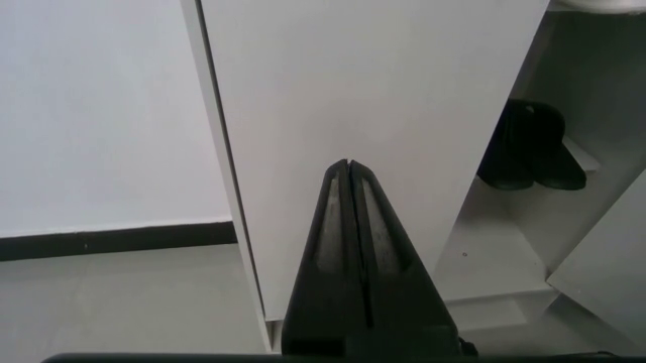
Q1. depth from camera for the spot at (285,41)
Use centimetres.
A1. around 20.4 cm

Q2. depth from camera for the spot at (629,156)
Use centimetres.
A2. around 39.8 cm

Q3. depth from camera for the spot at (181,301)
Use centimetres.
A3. around 64.0 cm

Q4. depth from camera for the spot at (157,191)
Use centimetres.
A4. around 62.5 cm

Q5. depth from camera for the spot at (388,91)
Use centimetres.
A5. around 24.0 cm

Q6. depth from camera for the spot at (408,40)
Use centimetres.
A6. around 21.7 cm

